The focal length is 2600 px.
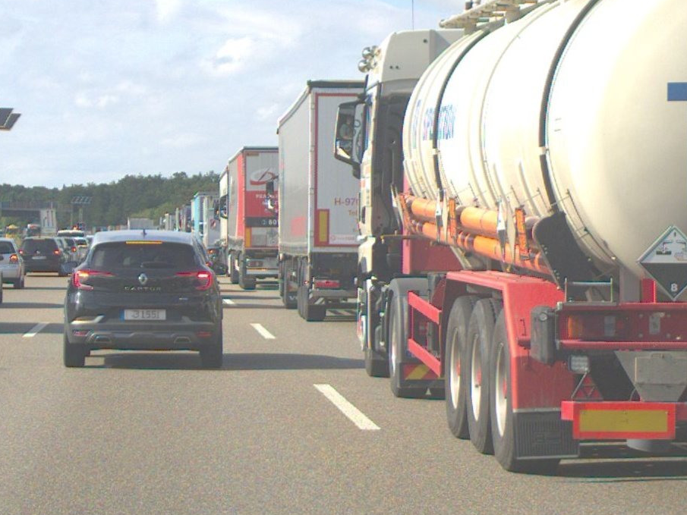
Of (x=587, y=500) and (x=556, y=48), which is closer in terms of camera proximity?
(x=587, y=500)

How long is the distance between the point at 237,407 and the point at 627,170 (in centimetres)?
833

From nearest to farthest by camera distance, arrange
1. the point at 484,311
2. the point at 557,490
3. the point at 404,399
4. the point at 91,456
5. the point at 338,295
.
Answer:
the point at 557,490 < the point at 91,456 < the point at 484,311 < the point at 404,399 < the point at 338,295

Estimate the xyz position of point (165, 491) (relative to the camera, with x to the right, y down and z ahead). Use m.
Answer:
(-1.04, 1.36, 15.17)

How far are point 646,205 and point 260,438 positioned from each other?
16.8ft

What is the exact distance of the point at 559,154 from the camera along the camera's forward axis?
1525 centimetres

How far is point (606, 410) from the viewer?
47.0ft

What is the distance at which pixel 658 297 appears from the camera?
1514 cm

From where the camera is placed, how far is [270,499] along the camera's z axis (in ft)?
48.9

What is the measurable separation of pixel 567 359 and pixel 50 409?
7829 millimetres

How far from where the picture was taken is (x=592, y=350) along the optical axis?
1427 centimetres

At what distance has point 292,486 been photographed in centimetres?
1570

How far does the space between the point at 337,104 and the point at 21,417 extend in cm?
2149

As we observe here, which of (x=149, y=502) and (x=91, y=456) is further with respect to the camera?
(x=91, y=456)

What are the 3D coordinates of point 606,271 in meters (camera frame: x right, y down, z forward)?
(1.49, 0.08, 14.89)

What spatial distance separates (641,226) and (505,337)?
301 centimetres

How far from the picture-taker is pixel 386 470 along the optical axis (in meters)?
16.6

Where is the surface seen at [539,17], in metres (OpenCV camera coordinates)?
(1.60, -1.96, 21.45)

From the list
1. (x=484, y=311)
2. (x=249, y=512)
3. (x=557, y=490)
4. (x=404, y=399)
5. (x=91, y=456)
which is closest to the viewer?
(x=249, y=512)

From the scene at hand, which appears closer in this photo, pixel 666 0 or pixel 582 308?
pixel 666 0

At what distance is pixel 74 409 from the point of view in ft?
72.0

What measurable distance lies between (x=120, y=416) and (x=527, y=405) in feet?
17.9

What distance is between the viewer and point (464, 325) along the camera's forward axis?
1974 cm
